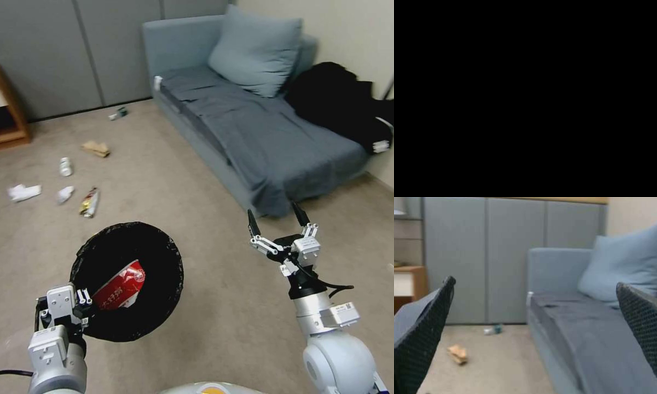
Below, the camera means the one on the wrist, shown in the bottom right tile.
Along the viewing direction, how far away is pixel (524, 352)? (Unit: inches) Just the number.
51.8
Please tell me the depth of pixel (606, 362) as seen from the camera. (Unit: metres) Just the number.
0.540
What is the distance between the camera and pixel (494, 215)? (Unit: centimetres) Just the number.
166.3
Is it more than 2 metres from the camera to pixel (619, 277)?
no
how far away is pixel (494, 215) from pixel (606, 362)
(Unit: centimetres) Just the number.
140.3
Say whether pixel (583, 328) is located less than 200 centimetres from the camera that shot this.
yes
